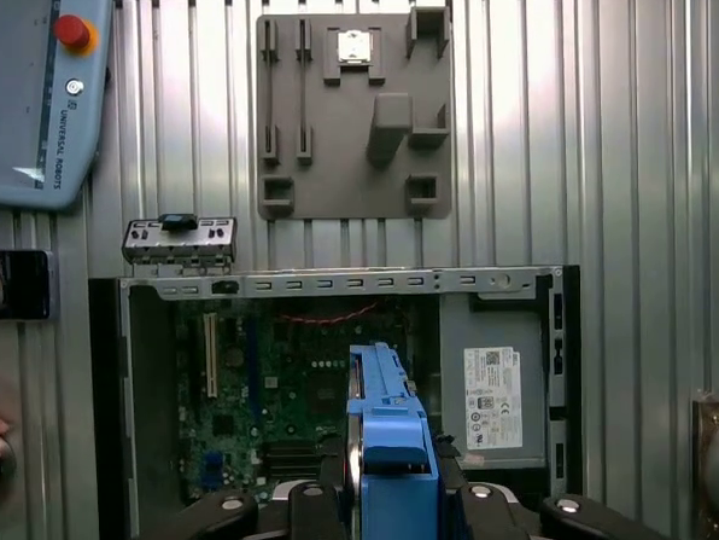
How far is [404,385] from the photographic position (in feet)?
0.624

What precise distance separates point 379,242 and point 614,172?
26.8 centimetres

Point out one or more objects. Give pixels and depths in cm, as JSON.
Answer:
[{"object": "motherboard", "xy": [279, 393], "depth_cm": 49.7}]

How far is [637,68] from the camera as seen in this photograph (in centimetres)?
52.5

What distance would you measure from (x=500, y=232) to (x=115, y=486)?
426mm

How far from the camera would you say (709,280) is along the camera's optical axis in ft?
1.730

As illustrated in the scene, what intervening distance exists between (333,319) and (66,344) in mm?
295

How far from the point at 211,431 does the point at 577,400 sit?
35.6 centimetres

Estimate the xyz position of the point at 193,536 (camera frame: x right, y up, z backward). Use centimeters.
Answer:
(-3.3, -5.3, -9.2)

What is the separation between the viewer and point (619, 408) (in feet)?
1.722

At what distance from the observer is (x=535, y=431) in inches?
14.28

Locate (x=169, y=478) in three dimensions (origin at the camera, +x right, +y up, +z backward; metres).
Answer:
(-0.185, -0.203, -0.455)

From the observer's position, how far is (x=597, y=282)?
524mm

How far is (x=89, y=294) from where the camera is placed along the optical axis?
33.9 cm

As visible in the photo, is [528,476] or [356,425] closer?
[356,425]

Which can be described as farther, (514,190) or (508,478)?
(514,190)

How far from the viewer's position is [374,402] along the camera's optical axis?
0.165 m

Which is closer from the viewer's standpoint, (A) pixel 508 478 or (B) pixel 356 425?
(B) pixel 356 425
